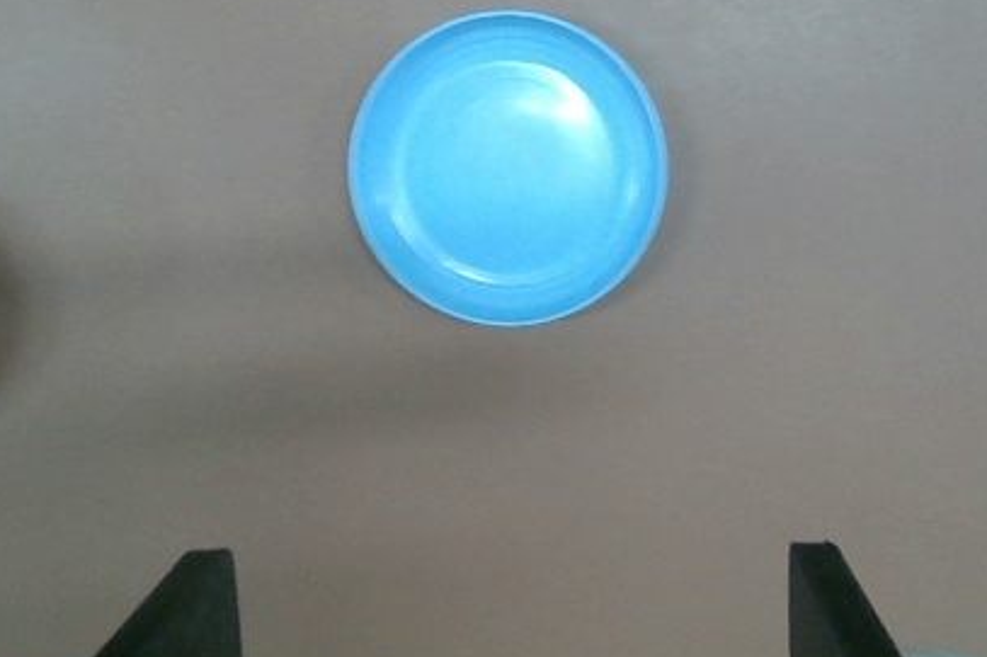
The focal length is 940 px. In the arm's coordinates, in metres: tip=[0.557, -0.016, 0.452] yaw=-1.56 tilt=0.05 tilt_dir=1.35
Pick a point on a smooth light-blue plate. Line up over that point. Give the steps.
Smooth light-blue plate: at (508, 149)
Spot straight below the gripper: (582, 239)
Gap right in the image: about -0.047 m
Gap up in the image: about 0.059 m
Image right, in the arm's axes = (cos(yaw), sin(yaw)) = (cos(-1.56), sin(-1.56)) = (0.011, -1.000)
Image up, in the arm's axes = (-sin(yaw), cos(yaw)) = (1.000, 0.011)
Move = gap right * image right + gap up * image up = -0.047 * (0.011, -1.000) + 0.059 * (1.000, 0.011) = (0.058, 0.048) m
New position = tip + move = (0.557, -0.016) + (0.058, 0.048) = (0.615, 0.032) m
Length of the move = sqrt(0.058^2 + 0.048^2) = 0.075 m
Lined up already (within 0.02 m)? 0.075 >= 0.02, so no
